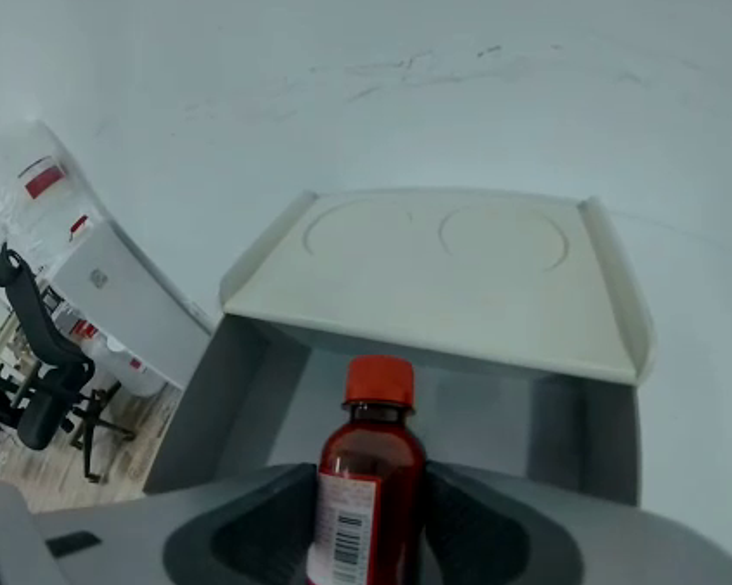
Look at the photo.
**How much farther into the scene does the open box located at 234,385 lie than the small bottle located at 364,494?
Options: 293 mm | 158 mm | 86 mm**
86 mm

**Checking: how far is the surface at 606,250 from my camera right now?
Options: 38 mm | 113 mm | 65 mm**
113 mm

**closer to camera: the surface at 288,424 or the surface at 364,184?
Options: the surface at 364,184 | the surface at 288,424**
the surface at 288,424

**I'm trying to figure out if the surface at 213,192 or the surface at 236,405 is closer to the camera. Which?
Options: the surface at 236,405 | the surface at 213,192**
the surface at 236,405

**between the surface at 447,407 and the surface at 326,359 which is further from camera
Options: the surface at 447,407 | the surface at 326,359**
the surface at 326,359

